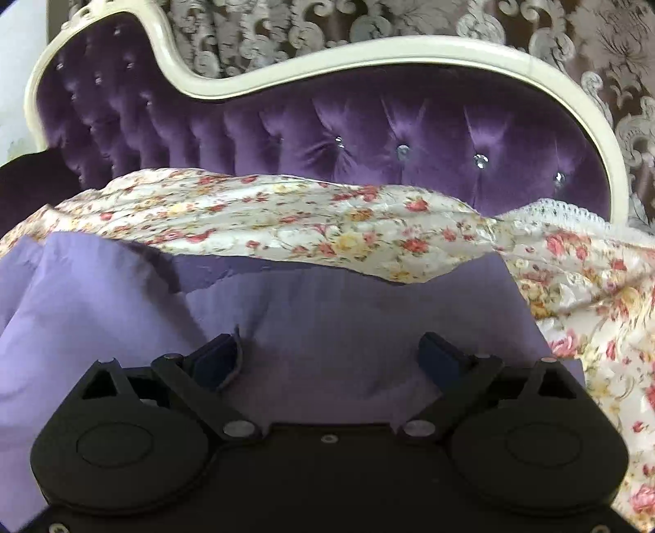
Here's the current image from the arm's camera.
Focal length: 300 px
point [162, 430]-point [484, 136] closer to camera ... Point [162, 430].
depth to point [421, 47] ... 0.279m.
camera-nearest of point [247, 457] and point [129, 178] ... Point [247, 457].
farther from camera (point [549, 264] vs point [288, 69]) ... Point [288, 69].
